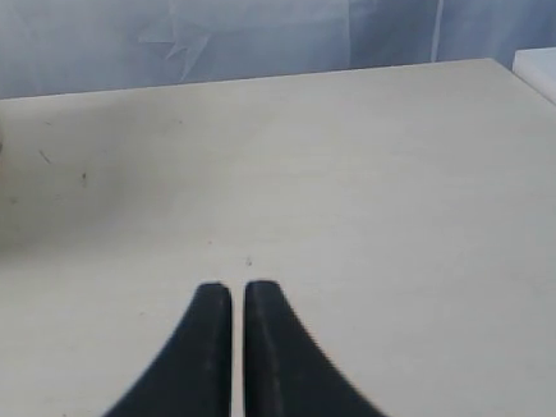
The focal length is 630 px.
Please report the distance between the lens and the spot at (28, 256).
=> 17.2 inches
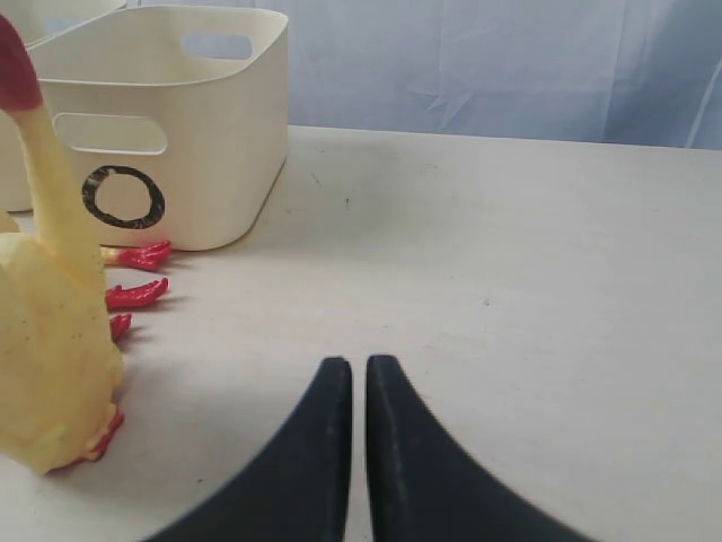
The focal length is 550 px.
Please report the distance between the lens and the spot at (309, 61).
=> 30.2 inches
